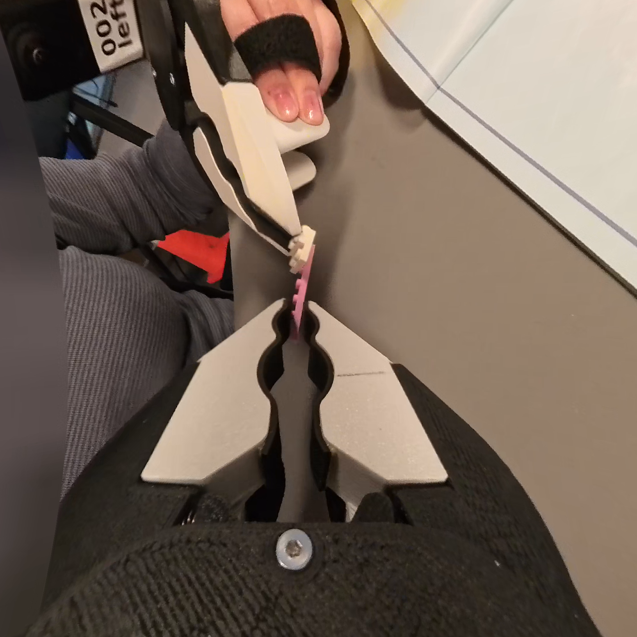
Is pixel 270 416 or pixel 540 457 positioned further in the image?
pixel 540 457

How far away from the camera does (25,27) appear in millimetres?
139

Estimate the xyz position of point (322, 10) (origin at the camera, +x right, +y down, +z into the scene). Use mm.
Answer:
(1, -166, 178)

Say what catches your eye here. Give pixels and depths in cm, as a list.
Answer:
- small white studded brick (303, 250): 14.1 cm
- grey table (469, 362): 12.3 cm
- thin pink studded plate (301, 294): 14.4 cm

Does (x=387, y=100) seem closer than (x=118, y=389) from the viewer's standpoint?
Yes

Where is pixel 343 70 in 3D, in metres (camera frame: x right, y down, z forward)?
(0.014, -0.159, 0.211)

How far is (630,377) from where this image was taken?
0.092 meters

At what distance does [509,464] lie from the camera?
10.6 centimetres

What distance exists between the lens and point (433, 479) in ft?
0.212

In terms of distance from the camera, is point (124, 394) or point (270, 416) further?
point (124, 394)

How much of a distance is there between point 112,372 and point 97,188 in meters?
0.222

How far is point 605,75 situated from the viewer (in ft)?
0.365

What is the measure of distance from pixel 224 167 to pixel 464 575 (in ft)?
0.617

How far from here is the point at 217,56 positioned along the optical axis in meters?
0.128

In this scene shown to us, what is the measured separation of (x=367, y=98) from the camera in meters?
0.200

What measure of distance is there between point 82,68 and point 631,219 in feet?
0.831

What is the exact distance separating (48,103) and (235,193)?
1618 mm

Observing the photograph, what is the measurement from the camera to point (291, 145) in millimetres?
150
